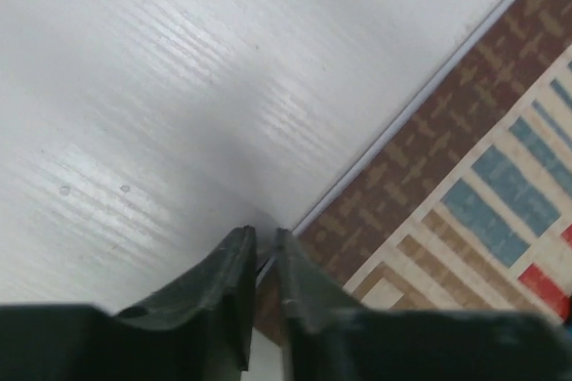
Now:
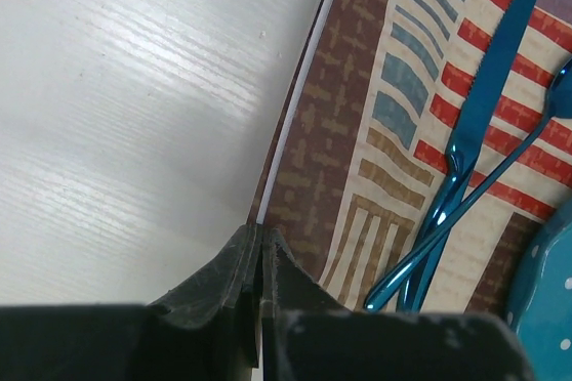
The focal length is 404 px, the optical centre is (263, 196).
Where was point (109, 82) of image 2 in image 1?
hidden
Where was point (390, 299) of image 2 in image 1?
out of view
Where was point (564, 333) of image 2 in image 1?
out of view
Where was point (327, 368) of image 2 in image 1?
on the gripper
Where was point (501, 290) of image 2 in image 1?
out of view
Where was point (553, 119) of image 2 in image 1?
out of view
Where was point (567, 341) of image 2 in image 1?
out of view
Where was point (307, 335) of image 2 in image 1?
on the gripper
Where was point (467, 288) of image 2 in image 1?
out of view
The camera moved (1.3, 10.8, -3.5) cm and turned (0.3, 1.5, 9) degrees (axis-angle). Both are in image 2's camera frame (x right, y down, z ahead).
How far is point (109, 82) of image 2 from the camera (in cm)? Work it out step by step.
Match in image 1: hidden, so can't triangulate
Depth ≈ 18.3 cm
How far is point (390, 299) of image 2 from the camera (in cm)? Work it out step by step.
Match in image 1: out of view, so can't triangulate
Depth ≈ 21.0 cm
